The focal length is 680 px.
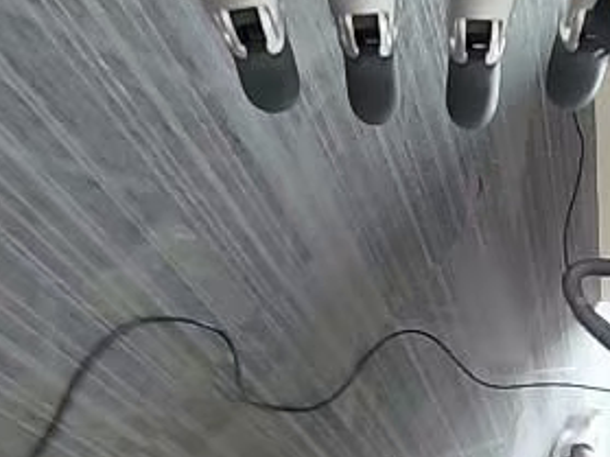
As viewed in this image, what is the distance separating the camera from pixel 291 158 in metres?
1.00

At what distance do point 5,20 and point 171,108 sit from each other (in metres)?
0.19

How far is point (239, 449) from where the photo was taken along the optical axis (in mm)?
1098

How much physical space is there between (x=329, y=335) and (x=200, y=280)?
0.979 feet

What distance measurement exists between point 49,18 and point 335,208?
47.6cm

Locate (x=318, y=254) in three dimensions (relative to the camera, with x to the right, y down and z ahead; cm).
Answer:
(2.2, 4.2, 110.0)

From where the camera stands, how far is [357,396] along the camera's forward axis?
1.27 meters

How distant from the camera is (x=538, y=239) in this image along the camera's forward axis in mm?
1634

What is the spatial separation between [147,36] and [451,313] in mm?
857

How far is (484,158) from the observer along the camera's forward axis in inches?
53.37

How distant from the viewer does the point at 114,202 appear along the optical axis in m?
0.85

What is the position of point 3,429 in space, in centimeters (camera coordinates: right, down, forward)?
(-32.6, 22.8, 83.9)

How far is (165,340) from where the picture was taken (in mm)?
947

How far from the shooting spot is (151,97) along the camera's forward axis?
2.775 ft

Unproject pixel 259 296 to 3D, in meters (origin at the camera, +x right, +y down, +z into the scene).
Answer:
(-0.064, 0.101, 1.037)

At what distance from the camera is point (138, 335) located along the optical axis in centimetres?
92.0

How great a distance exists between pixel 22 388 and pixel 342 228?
49.6cm
